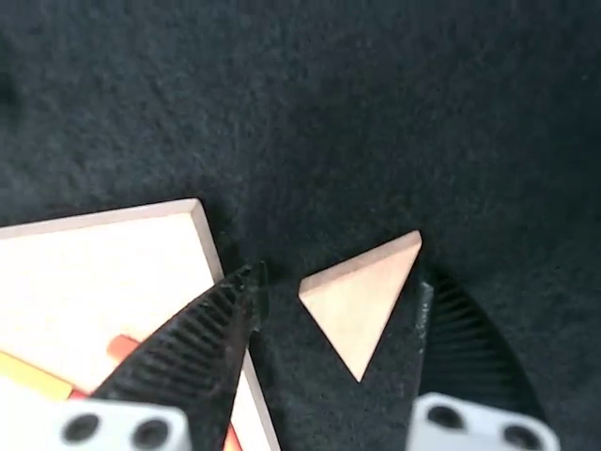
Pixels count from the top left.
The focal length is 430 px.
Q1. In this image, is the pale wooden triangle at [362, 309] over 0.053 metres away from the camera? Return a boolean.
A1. true

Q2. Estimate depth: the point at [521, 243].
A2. 0.110 metres

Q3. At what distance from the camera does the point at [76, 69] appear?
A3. 0.094 metres

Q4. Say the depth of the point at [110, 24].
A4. 0.089 metres

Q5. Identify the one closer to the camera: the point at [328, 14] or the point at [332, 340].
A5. the point at [328, 14]

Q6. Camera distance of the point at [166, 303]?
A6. 0.121 metres

